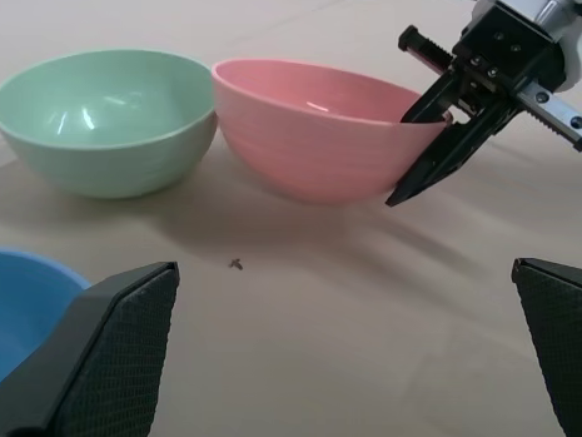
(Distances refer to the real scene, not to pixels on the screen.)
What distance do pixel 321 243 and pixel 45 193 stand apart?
6.85 inches

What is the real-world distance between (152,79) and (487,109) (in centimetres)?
23.6

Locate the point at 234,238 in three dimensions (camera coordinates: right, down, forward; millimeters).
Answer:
(-32, 12, 283)

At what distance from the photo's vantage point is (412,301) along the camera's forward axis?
0.833 ft

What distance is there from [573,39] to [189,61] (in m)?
0.233

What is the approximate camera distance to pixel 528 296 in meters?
0.095

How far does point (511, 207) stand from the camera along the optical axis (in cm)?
32.0

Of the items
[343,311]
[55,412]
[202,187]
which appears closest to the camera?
[55,412]

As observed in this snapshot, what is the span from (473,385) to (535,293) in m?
0.142

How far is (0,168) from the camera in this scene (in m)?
0.329

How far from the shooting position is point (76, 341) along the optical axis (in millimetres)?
68

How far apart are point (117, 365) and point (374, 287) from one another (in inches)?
7.92

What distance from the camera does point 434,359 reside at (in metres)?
0.227

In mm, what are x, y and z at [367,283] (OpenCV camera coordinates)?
(41, 35, 262)

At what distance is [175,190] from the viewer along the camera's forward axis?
0.314 metres

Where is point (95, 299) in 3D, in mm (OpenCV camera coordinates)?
(-31, 13, 77)

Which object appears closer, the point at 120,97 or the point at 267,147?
the point at 267,147

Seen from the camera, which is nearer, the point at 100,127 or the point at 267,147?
the point at 267,147

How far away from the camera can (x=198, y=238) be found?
0.923 feet

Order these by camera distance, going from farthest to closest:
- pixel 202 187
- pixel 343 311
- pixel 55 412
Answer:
pixel 202 187 > pixel 343 311 > pixel 55 412

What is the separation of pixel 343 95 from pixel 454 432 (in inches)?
8.92

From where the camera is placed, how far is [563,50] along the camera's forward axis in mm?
242
